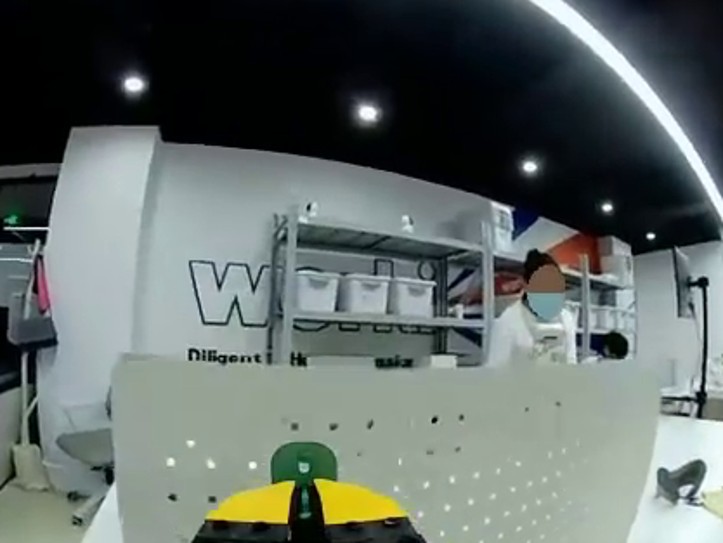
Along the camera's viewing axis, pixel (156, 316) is 7 feet out.
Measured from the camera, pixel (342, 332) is 9 feet away.
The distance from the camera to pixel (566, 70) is 7 feet.
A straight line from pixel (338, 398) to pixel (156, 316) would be 8 feet long.
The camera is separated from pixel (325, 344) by 9 feet.
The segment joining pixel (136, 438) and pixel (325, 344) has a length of 8 feet.
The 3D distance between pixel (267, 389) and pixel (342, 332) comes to 9 feet.
